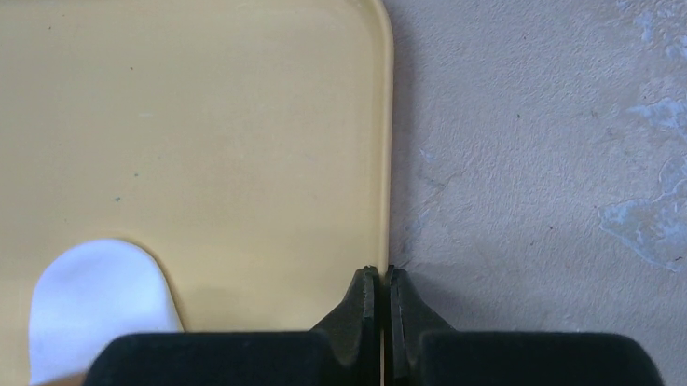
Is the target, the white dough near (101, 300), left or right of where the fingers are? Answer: Left, as far as I can tell.
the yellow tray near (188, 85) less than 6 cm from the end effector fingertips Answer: no
